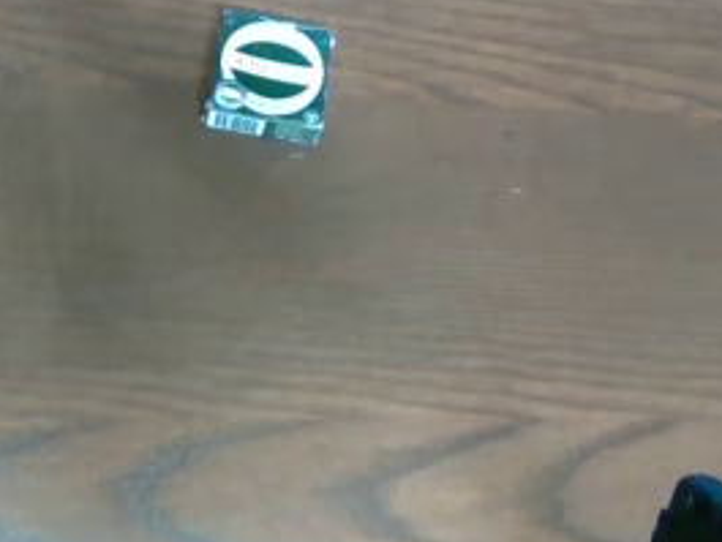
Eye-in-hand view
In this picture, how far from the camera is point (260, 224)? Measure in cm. About 47.4 cm from the camera.
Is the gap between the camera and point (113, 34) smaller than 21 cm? No
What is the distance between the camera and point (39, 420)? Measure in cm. I'd say 41.5 cm.
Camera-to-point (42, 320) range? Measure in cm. The depth is 42.8 cm.
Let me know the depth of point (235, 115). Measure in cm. I'd say 46.9 cm.
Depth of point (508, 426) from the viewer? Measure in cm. It's about 48.2 cm away.
